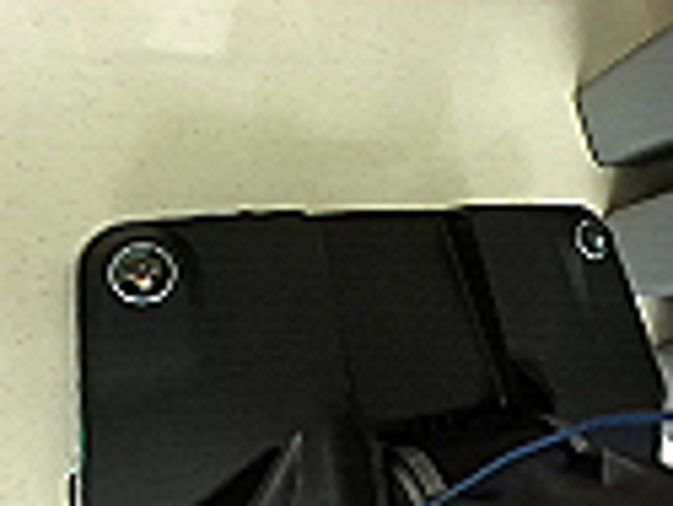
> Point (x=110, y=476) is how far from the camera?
410 mm.
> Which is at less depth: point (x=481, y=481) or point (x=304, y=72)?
Point (x=481, y=481).
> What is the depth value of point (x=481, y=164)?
978 mm.
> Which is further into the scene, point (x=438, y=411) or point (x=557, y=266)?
Point (x=557, y=266).
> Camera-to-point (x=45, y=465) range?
636 mm.
